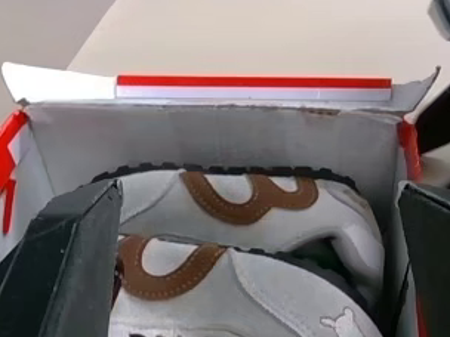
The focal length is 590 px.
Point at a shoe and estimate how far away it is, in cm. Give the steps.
Pixel: (274, 215)
Opposite edges: (125, 176), (384, 253)
Span in pixels = sqrt((384 - 125)**2 + (253 - 176)**2) = 270 px
Physical span ~ 11.9 cm
Depth = focal length * physical span / span in pixels = 590 * 11.9 / 270 = 26.0 cm
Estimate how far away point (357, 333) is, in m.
0.207
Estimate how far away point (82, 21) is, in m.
0.595
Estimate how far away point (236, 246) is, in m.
0.250
